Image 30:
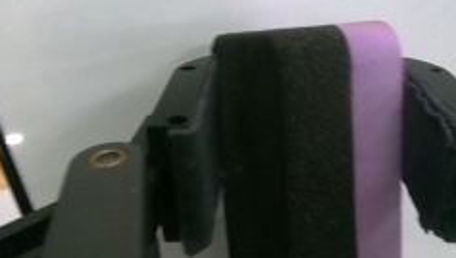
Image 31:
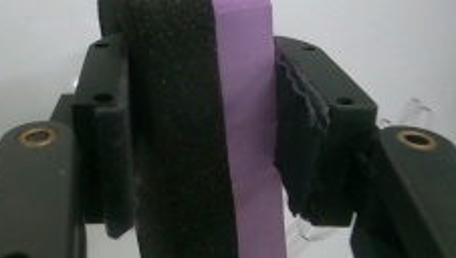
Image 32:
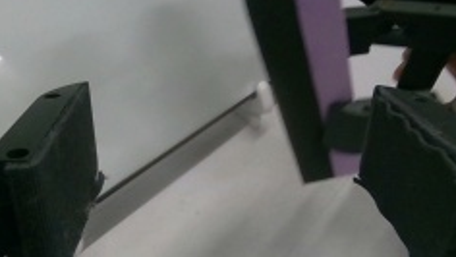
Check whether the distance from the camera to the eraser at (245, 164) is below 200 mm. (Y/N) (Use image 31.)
Y

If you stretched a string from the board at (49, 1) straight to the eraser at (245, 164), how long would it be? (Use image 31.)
113 mm

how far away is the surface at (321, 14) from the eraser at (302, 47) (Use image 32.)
12 mm

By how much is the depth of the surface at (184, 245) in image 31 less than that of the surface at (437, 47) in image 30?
40 mm

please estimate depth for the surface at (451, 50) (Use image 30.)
148 mm

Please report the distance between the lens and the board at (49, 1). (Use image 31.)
167 mm

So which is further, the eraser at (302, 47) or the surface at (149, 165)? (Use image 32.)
the surface at (149, 165)

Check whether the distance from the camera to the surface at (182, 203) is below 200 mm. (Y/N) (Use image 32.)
N

